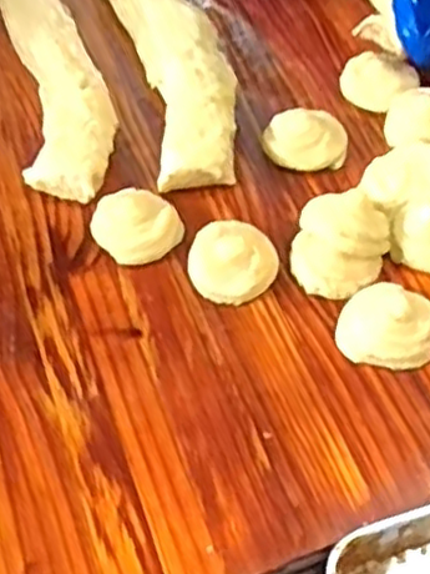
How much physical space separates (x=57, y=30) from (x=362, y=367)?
0.52 m

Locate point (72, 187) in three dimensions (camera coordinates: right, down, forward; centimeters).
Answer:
(-14.0, -9.6, 81.9)

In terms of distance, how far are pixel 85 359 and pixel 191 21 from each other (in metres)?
0.43

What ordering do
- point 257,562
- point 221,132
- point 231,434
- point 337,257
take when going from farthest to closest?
point 221,132, point 337,257, point 231,434, point 257,562

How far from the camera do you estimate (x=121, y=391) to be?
69.2cm

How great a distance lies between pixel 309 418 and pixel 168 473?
0.12 meters

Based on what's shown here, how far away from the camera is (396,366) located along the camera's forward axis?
0.69 metres

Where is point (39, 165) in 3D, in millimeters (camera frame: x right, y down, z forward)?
(-172, -118, 817)

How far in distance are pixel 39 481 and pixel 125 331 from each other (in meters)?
0.15

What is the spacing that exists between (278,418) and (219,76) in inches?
15.54

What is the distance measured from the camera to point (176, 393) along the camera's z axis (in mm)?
684

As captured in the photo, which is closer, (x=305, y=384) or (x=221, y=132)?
(x=305, y=384)

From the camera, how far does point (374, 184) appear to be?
31.61 inches

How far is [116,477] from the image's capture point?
0.64 m

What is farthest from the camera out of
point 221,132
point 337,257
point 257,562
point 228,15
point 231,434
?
point 228,15

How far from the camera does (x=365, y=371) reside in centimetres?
69.0

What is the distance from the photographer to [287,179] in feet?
2.76

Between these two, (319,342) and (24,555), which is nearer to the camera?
(24,555)

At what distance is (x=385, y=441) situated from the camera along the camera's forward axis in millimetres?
648

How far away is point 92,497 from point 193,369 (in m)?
0.14

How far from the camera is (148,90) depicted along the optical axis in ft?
3.04

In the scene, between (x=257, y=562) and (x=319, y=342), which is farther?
(x=319, y=342)

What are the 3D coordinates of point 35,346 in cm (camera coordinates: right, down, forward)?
(-15.7, 5.3, 72.0)
